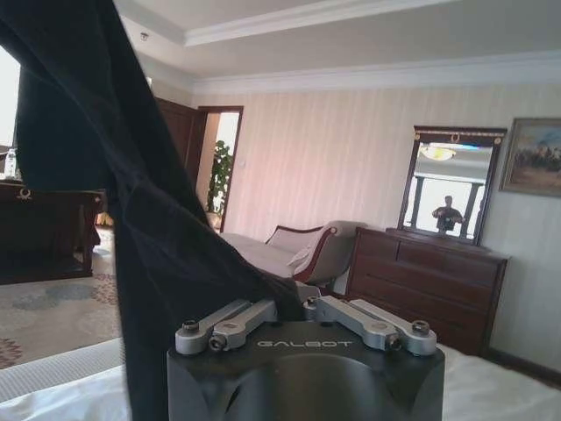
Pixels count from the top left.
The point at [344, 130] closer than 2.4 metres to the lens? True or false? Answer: False
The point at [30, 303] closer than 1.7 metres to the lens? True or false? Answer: False
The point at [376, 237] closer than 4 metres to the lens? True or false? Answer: True
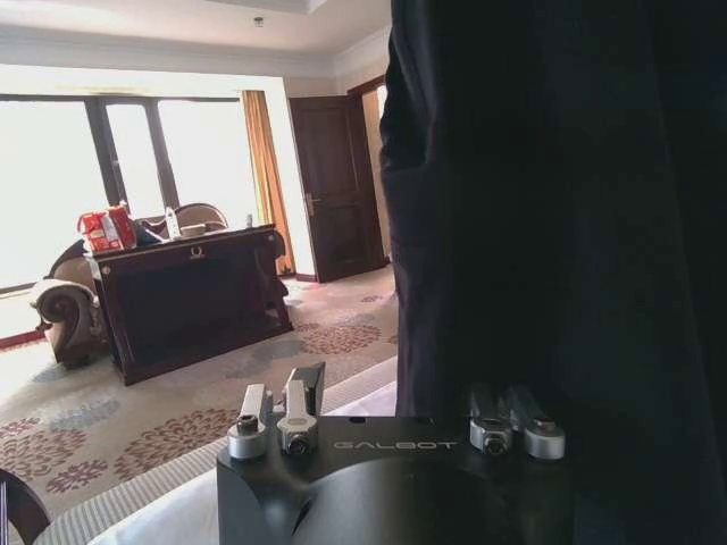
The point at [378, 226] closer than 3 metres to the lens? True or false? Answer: False
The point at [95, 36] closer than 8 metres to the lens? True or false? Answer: True
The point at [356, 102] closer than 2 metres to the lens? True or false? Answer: False
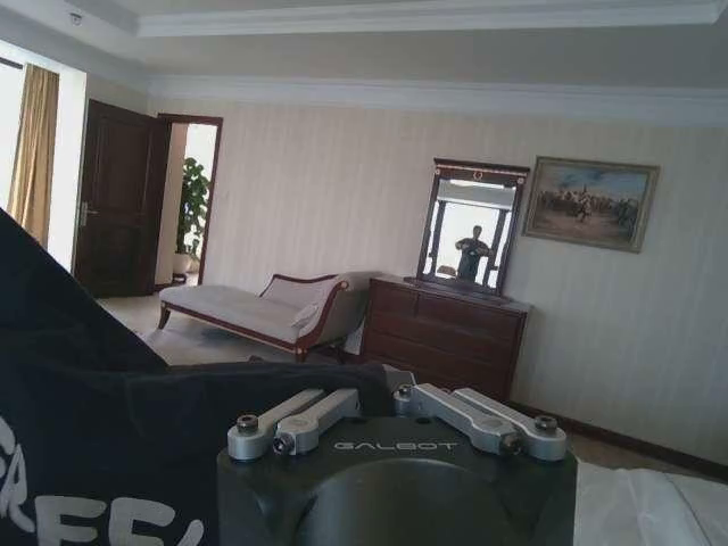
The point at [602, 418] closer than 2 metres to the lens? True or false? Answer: False
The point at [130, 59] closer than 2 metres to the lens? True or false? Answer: False
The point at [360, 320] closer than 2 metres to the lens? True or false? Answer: False
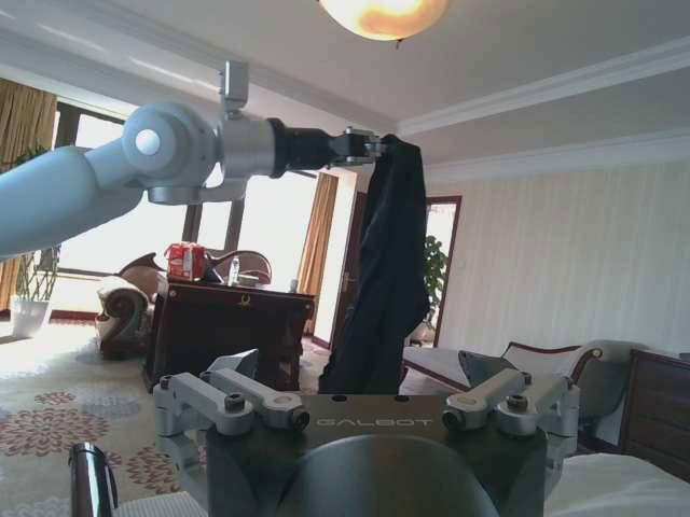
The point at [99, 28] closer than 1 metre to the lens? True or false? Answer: False
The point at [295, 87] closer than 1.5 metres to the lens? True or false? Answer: False
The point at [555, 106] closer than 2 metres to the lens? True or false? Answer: False
